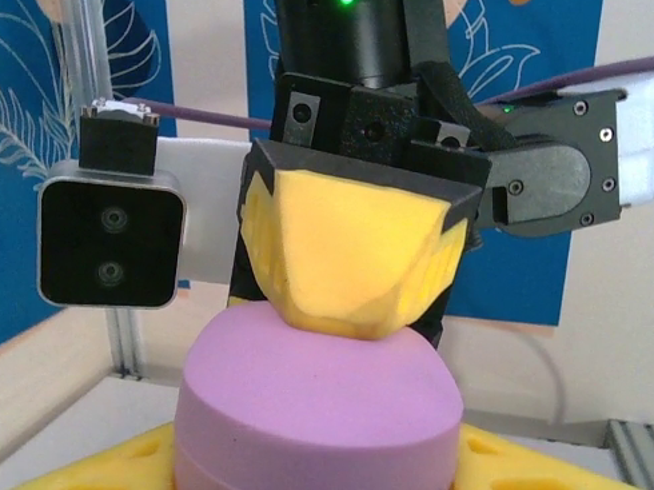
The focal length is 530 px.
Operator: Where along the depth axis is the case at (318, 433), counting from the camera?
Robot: approximately 2.2 inches
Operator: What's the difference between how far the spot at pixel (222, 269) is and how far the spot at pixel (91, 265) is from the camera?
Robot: approximately 1.1 inches
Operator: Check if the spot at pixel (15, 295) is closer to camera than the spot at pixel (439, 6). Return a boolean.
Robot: false
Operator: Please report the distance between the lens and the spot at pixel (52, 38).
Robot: approximately 27.2 inches
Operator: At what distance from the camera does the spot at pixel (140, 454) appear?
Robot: approximately 2.9 inches
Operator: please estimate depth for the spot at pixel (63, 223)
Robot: approximately 5.9 inches
